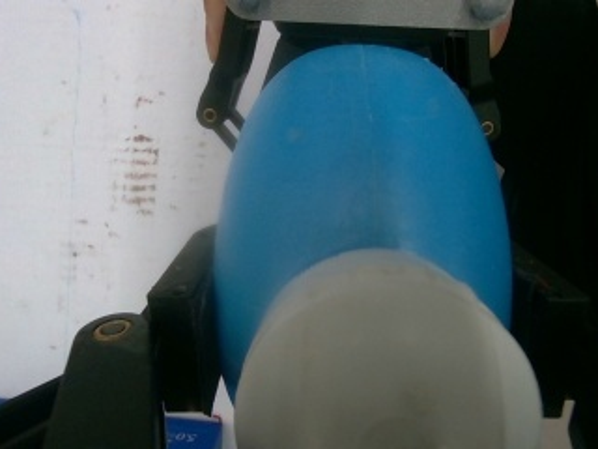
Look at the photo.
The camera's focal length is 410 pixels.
* **nearer to lens (point (x=176, y=159) / the whitish cap near (x=389, y=360)):** whitish cap near (x=389, y=360)
* **viewer distance to point (x=582, y=53) (centimeters):** 40.3
* **estimated 3D distance, point (x=159, y=17) to point (x=363, y=116) (centimeters):** 35.7
* **distance camera to point (x=159, y=17) (centimeters):** 35.8
* **camera-to-point (x=122, y=163) distance (centimeters):** 37.2
